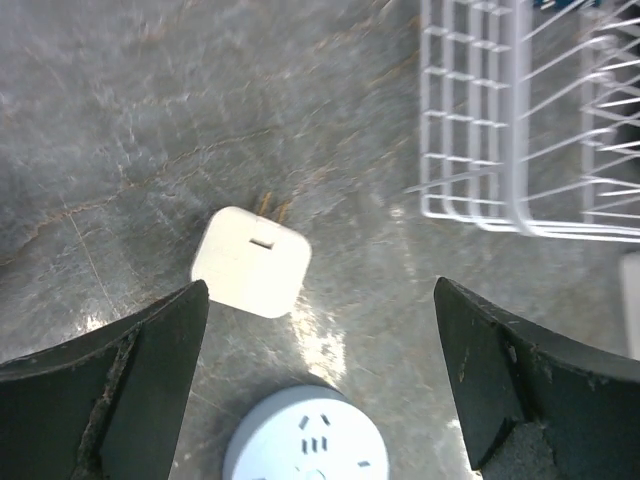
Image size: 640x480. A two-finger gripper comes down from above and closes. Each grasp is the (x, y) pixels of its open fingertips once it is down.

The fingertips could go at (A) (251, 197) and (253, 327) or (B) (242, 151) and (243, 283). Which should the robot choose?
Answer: A

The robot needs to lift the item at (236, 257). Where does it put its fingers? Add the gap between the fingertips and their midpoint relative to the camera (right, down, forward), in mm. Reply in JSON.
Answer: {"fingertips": [[180, 235], [310, 284]], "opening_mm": 88, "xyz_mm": [-48, 13, 245]}

